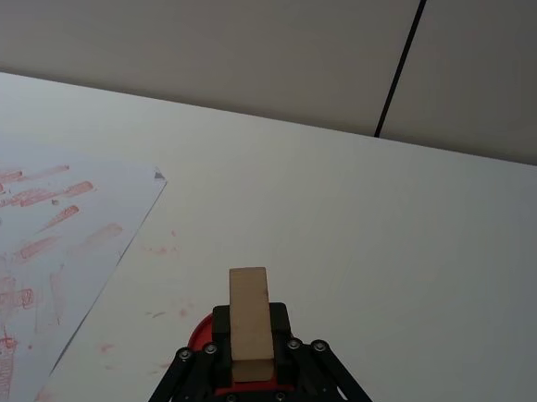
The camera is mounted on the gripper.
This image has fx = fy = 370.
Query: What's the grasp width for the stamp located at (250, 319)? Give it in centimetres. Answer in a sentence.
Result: In reality, the stamp located at (250, 319) is 1.7 centimetres wide.
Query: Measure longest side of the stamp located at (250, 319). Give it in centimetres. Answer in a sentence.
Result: The estimate for the length of the stamp located at (250, 319) is 4.9 centimetres.
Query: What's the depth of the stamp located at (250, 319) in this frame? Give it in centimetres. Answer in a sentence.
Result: The photo places the stamp located at (250, 319) at a depth of 15.5 centimetres.
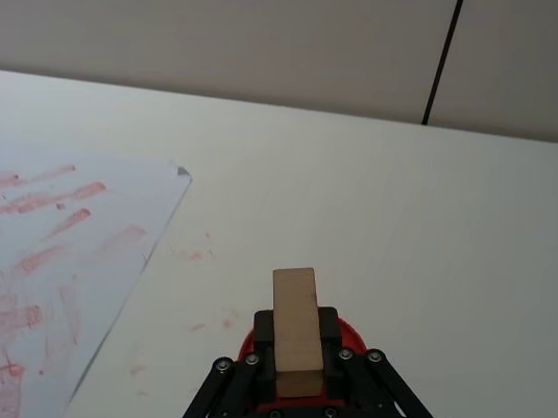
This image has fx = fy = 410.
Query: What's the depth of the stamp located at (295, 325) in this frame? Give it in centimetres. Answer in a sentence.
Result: The photo places the stamp located at (295, 325) at a depth of 15.5 centimetres.
